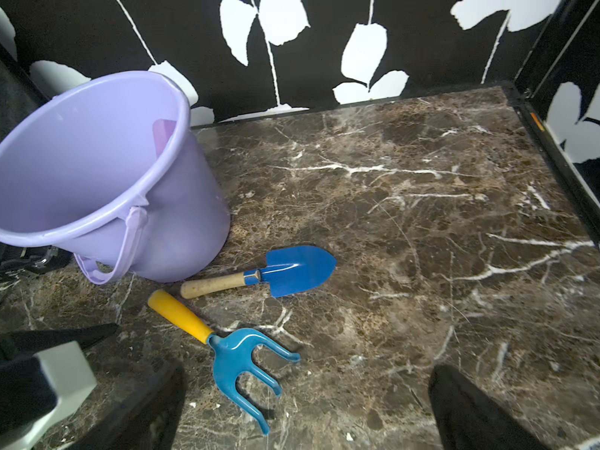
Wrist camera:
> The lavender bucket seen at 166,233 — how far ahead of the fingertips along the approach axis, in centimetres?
Around 17.5 cm.
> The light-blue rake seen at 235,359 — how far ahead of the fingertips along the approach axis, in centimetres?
Around 14.2 cm.
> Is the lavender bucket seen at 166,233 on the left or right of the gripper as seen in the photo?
Left.
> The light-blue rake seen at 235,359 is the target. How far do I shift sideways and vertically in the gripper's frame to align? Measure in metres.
Left: 0.084 m, down: 0.173 m.
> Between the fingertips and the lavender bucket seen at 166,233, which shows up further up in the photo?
The lavender bucket seen at 166,233.
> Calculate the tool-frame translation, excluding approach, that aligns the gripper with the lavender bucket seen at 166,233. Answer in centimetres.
Left: 14.9 cm, down: 3.4 cm.
